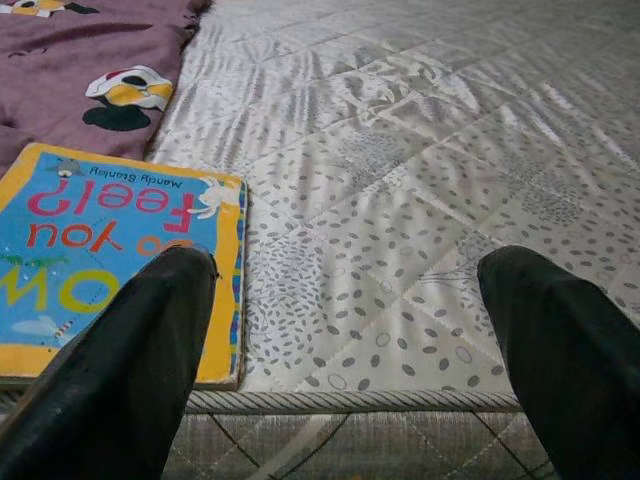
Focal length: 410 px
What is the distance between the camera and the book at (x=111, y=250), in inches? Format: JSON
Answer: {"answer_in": 10.3}
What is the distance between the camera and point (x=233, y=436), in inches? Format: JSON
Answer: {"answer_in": 8.4}
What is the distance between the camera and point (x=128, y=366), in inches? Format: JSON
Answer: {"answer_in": 2.4}
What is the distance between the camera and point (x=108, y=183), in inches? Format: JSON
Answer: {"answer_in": 11.9}
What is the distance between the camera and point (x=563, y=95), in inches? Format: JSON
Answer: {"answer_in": 21.2}
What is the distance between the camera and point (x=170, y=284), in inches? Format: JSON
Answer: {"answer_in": 3.0}
